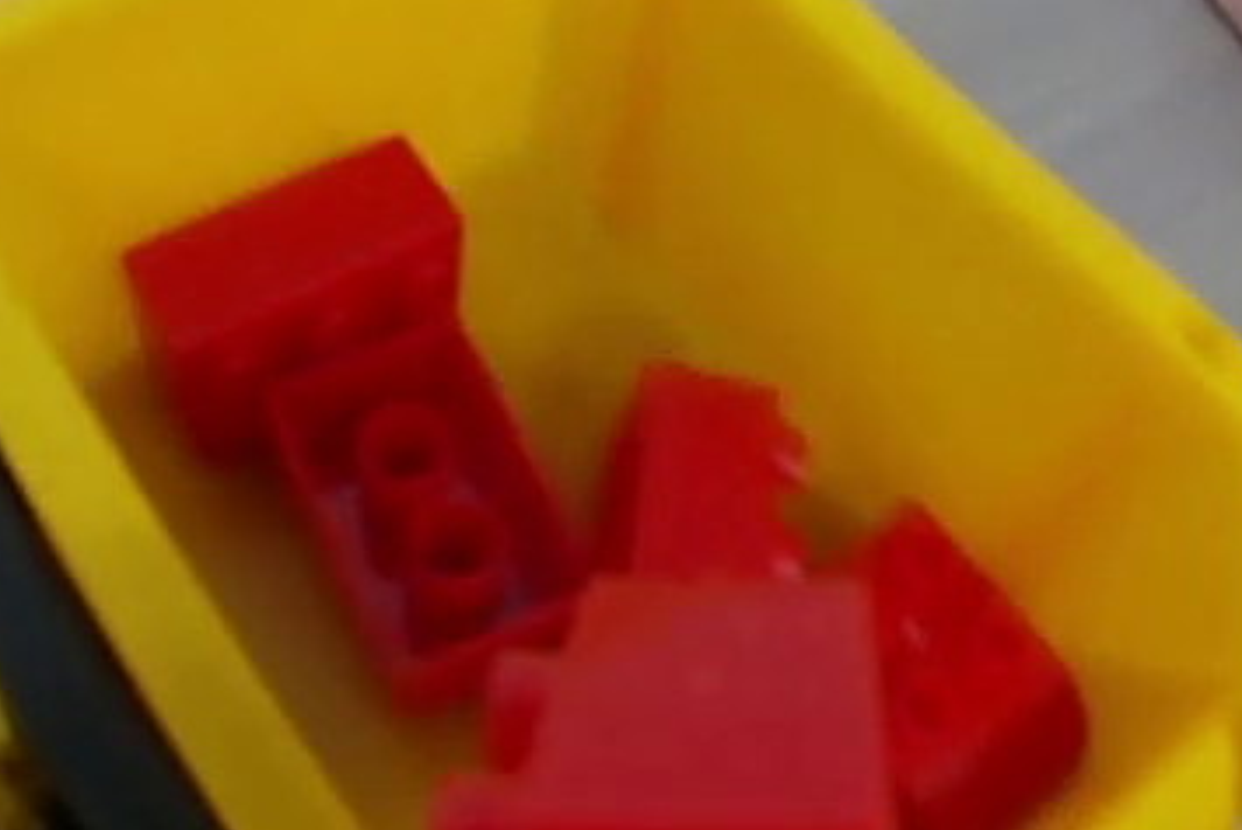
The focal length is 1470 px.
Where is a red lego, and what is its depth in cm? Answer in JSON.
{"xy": [330, 257], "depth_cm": 20.1}
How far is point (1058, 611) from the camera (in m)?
0.194
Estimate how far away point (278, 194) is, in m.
0.205
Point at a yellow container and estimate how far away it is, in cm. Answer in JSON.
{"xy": [701, 162], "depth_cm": 22.0}
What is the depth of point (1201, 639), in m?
0.172
